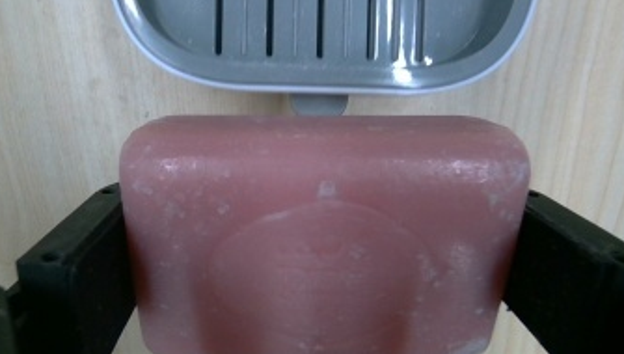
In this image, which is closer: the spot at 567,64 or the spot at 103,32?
That would be the spot at 103,32.
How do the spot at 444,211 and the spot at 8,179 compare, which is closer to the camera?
The spot at 444,211.
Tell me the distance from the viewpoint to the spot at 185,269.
It's roughly 0.070m from the lens.
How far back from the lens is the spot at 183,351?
0.078m from the camera.
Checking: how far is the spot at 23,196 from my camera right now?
Estimated at 0.179m.
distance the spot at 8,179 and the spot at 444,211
My estimate is 0.193m.
